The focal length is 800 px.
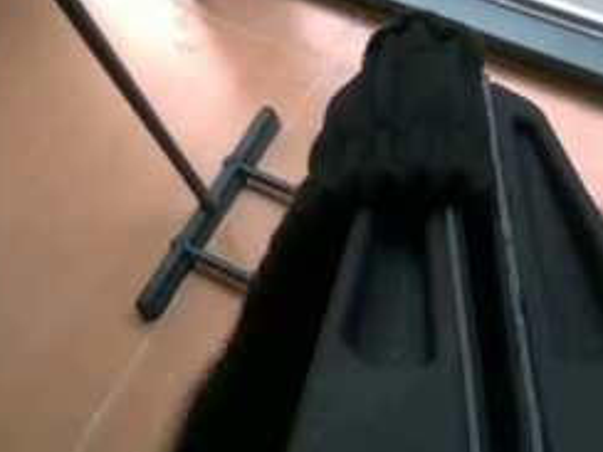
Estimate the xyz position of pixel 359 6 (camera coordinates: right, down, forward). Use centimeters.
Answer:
(10.7, -40.0, 142.8)

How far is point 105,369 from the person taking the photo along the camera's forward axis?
49.90 inches

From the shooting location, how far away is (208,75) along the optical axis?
1.428m

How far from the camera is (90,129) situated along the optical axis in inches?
56.42

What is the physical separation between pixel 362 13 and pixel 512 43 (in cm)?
28.0

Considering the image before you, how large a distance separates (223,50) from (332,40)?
19.7 cm

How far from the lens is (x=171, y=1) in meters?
1.505

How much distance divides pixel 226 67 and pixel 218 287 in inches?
15.84

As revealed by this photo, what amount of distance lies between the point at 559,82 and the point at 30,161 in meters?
0.913

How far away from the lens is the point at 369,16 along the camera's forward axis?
4.667 feet

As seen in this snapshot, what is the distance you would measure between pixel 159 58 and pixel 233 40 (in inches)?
5.38

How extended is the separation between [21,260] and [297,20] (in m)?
0.615

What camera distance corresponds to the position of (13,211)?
1399 mm

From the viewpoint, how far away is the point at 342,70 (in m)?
1.394

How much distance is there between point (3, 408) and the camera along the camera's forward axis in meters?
1.276

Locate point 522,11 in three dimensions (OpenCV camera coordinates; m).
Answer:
(0.391, -0.379, 1.353)

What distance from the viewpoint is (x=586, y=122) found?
4.150 feet

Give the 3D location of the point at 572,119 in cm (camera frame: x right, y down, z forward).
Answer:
(45.1, -17.6, 128.2)
